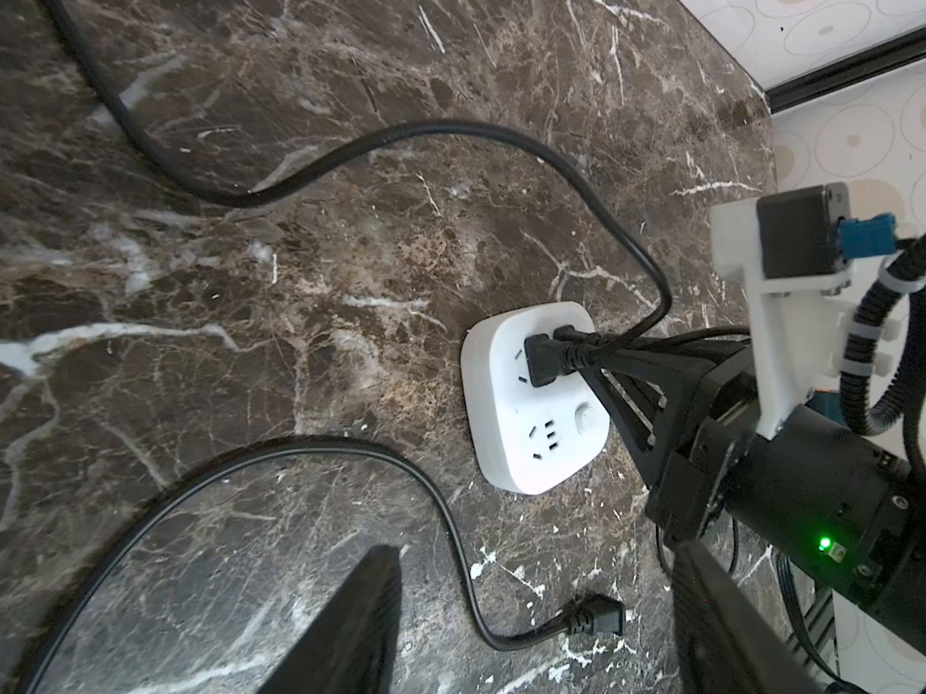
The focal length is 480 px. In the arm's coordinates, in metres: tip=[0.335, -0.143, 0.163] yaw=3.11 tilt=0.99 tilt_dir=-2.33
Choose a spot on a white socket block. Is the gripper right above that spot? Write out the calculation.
White socket block: pixel (542, 430)
Going straight down, the gripper lands at: (275, 484)
Error right in the picture ≈ 0.131 m
Error up in the picture ≈ 0.018 m
Picture right, in the arm's axes = (cos(yaw), sin(yaw)) = (cos(3.11), sin(3.11)) = (-1.000, 0.032)
Picture up, in the arm's axes = (-sin(yaw), cos(yaw)) = (-0.032, -1.000)
Move = error right × picture right + error up × picture up = 0.131 × (-1.000, 0.032) + 0.018 × (-0.032, -1.000) = (-0.132, -0.014) m
Target = tip + move = (0.335, -0.143) + (-0.132, -0.014) = (0.203, -0.157) m
Distance to move = √((-0.132)² + (-0.014)²) = 0.133 m
Lined up (within 0.02 m)? 0.133 ≥ 0.02, so no
